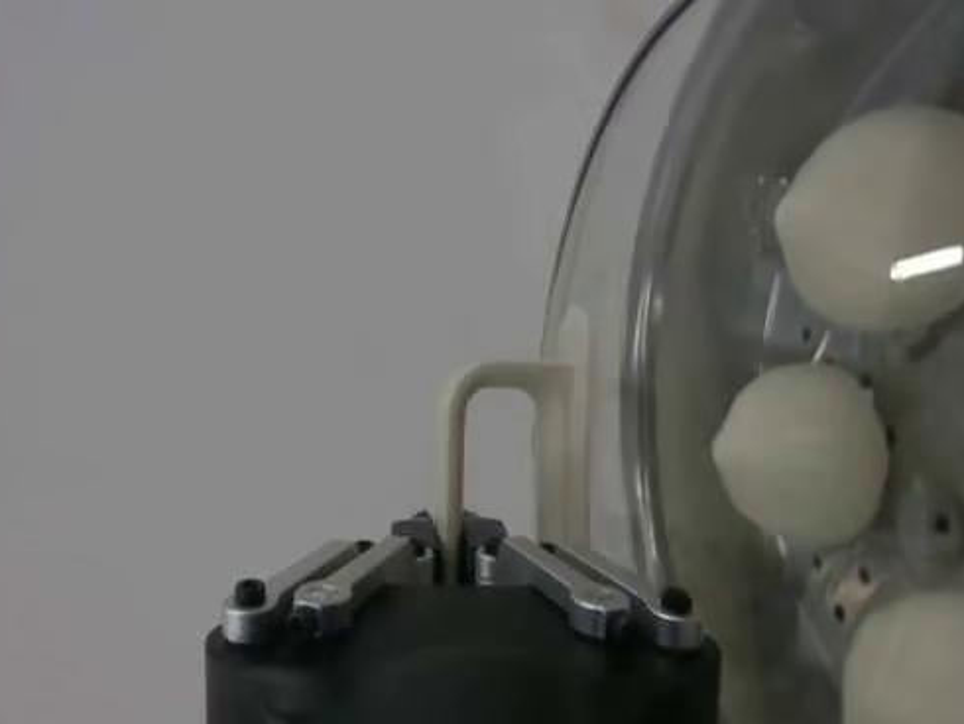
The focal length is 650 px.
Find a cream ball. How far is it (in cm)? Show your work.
Pixel: (892, 211)
Edge pixels: (893, 109), (893, 329)
Span in the image = 329 - 109 = 220 px
Actual span ≈ 7.6 cm
Depth = focal length × actual span / span in the image = 650 × 7.6 / 220 = 22.5 cm
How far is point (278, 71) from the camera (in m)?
0.52
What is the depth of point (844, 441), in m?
0.24
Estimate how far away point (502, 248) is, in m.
0.51
